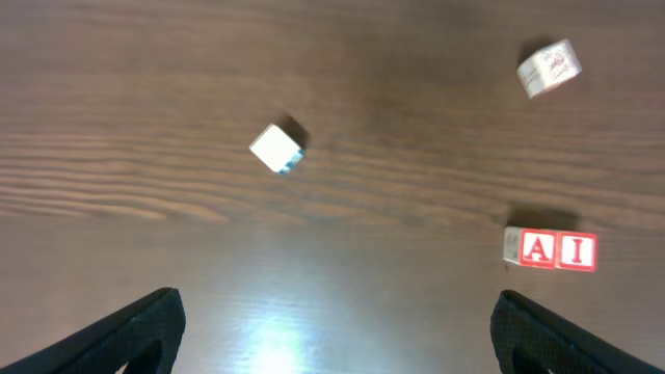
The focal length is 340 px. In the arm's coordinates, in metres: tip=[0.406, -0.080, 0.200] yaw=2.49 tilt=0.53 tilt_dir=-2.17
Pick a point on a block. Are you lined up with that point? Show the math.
Block: pixel (551, 67)
Going straight down, the gripper lands at: (340, 241)
Error right in the image ≈ 0.176 m
Error up in the image ≈ 0.150 m
Image right, in the arm's axes = (cos(yaw), sin(yaw)) = (cos(2.49), sin(2.49)) = (-0.795, 0.606)
Image up, in the arm's axes = (-sin(yaw), cos(yaw)) = (-0.606, -0.795)
Move = error right * image right + error up * image up = 0.176 * (-0.795, 0.606) + 0.150 * (-0.606, -0.795) = (-0.231, -0.013) m
Target = tip + move = (0.406, -0.080) + (-0.231, -0.013) = (0.175, -0.093) m
Distance to move = sqrt((-0.231)^2 + (-0.013)^2) = 0.231 m
Lined up (within 0.02 m)? 0.231 >= 0.02, so no
